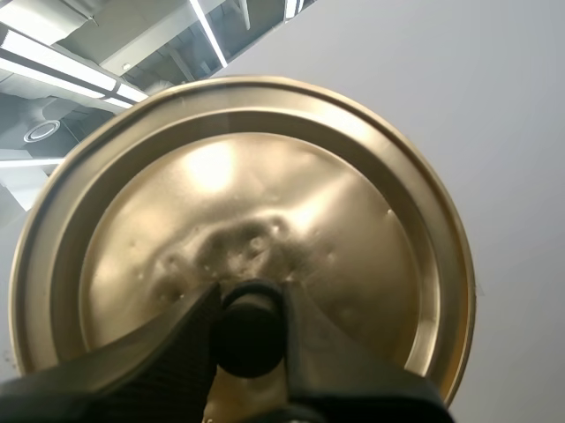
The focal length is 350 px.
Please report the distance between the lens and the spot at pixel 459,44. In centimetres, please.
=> That's 36.6 centimetres.
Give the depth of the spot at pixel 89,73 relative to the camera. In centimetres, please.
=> The camera is 119.2 centimetres from the spot at pixel 89,73.
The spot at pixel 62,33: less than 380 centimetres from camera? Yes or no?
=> yes
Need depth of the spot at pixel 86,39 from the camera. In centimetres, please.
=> The spot at pixel 86,39 sits about 227.7 centimetres away.
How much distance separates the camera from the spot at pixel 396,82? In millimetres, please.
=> 380 millimetres, roughly.
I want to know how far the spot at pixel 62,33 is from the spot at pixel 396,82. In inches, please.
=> The distance is about 96.5 inches.
